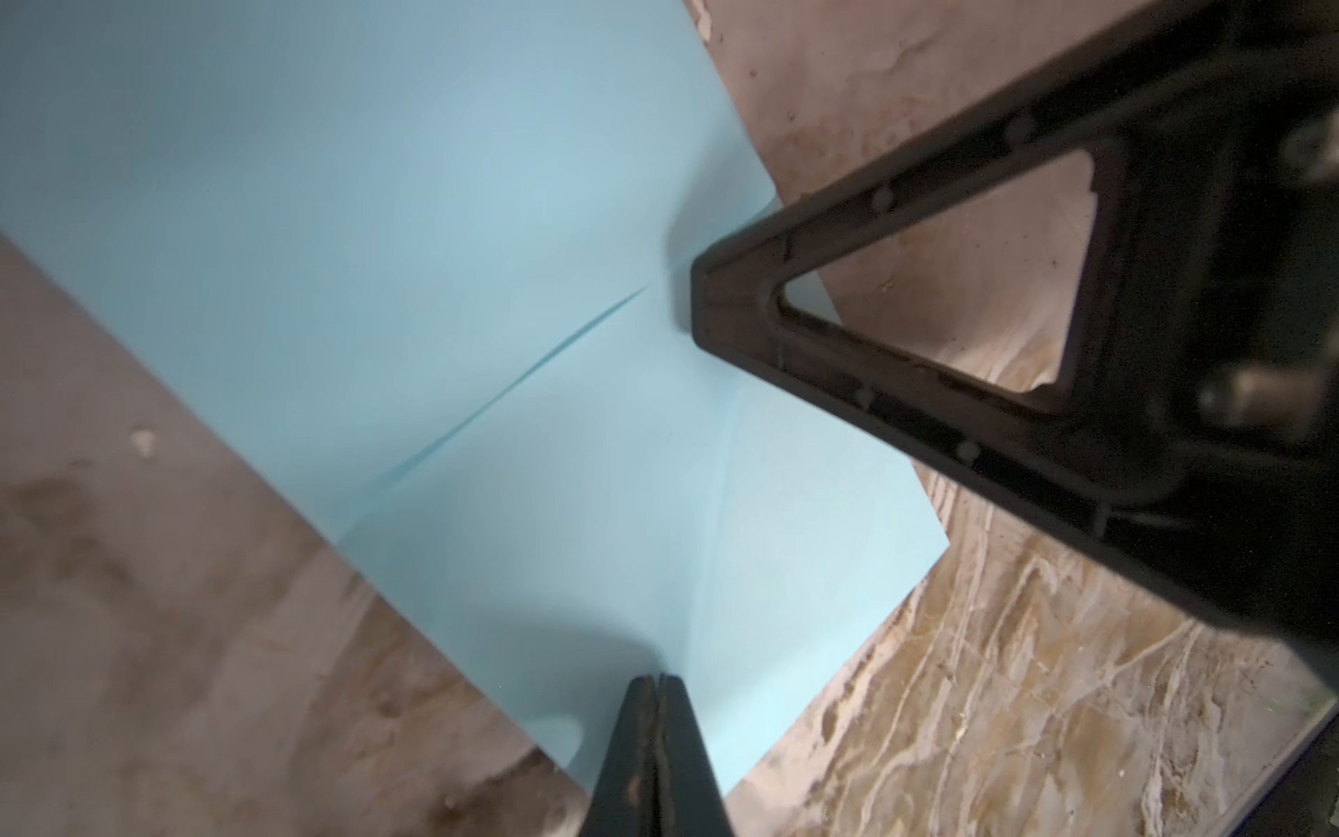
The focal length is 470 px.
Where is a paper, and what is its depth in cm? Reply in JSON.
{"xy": [379, 213], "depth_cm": 7.2}
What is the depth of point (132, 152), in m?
0.06
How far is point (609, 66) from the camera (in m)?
0.08
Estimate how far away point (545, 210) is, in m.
0.08
